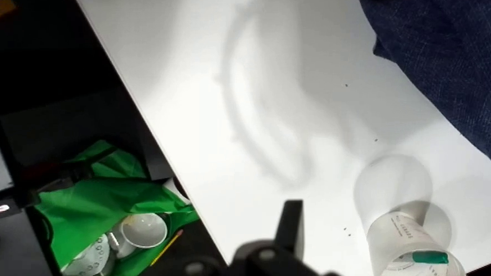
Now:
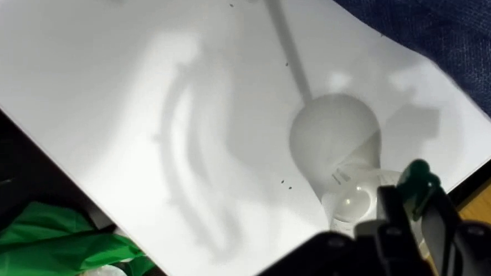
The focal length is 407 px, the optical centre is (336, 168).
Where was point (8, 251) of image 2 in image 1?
[73, 180]
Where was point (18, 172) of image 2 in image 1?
[94, 110]
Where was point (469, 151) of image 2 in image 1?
out of view
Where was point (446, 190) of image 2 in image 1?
[476, 268]
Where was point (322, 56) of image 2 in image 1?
[407, 140]
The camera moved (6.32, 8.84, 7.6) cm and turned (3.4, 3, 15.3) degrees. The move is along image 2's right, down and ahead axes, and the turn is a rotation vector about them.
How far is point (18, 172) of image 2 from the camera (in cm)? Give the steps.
In image 1: (94, 110)
Lens distortion: small
Corrected for the turn = (94, 110) rotated by (-3.4, -3, -15.3) degrees = (61, 203)
Disparity in x = 61 − 18 = 43 px
Pixels from centre = 61 − 336 = -275 px
Depth = (focal length × move right − pixels from centre × move ahead) ÷ disparity = (407 × 6.32 − (-275) × 7.6) ÷ 43 = (2572.24 − (-2090)) ÷ 43 = 4662.24 ÷ 43 = 108.4 cm
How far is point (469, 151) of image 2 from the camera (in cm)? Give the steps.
In image 1: out of view, so can't triangulate
Estimated depth ≈ 45.6 cm
